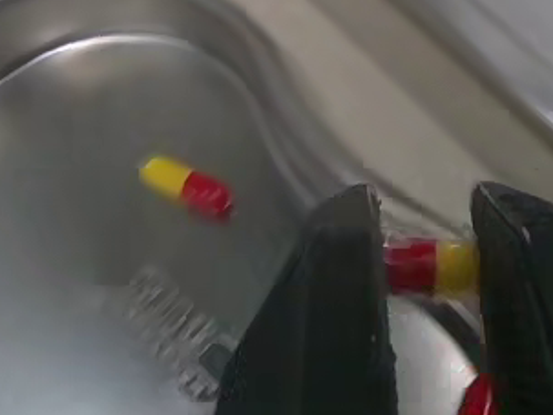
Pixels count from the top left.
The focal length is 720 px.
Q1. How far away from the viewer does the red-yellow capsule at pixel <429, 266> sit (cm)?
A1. 9.7

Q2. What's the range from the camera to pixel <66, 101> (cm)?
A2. 19.0

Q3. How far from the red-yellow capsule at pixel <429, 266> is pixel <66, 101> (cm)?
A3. 12.4

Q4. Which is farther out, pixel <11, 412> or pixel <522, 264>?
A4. pixel <11, 412>

